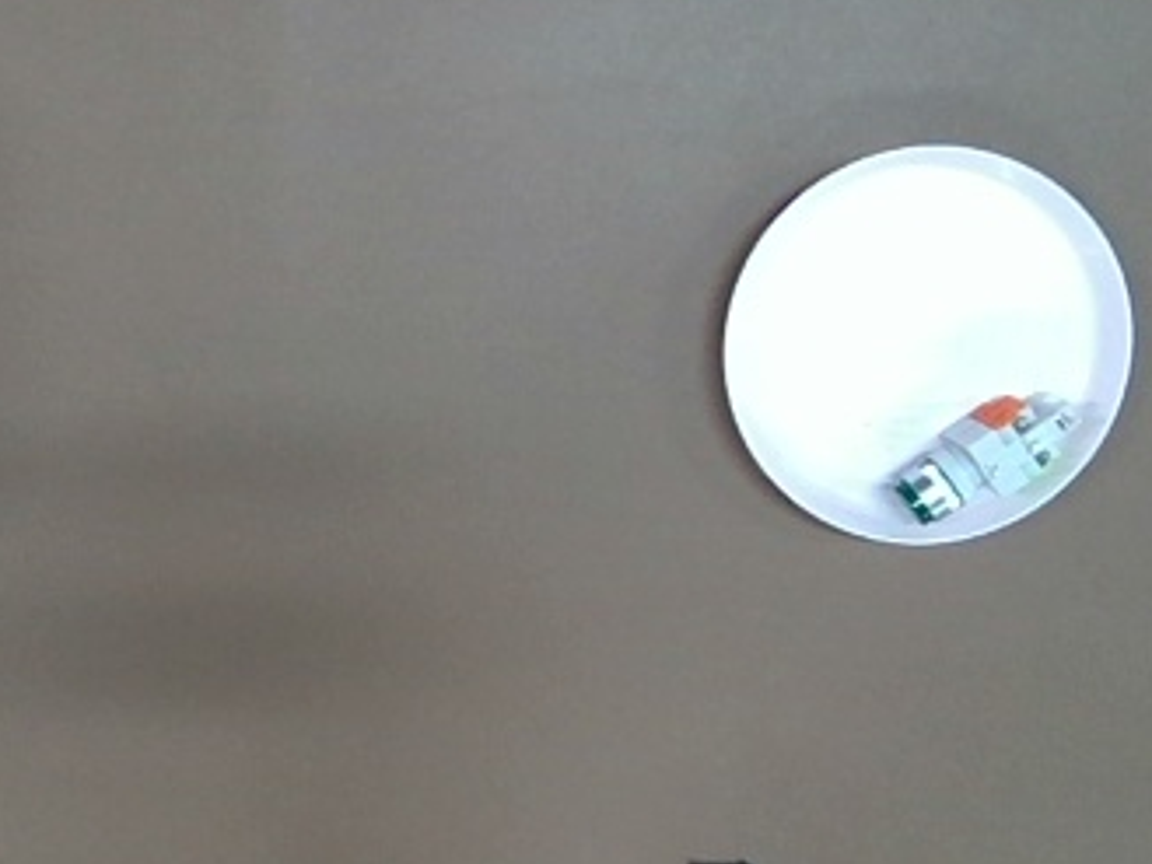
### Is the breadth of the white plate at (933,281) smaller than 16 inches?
Yes

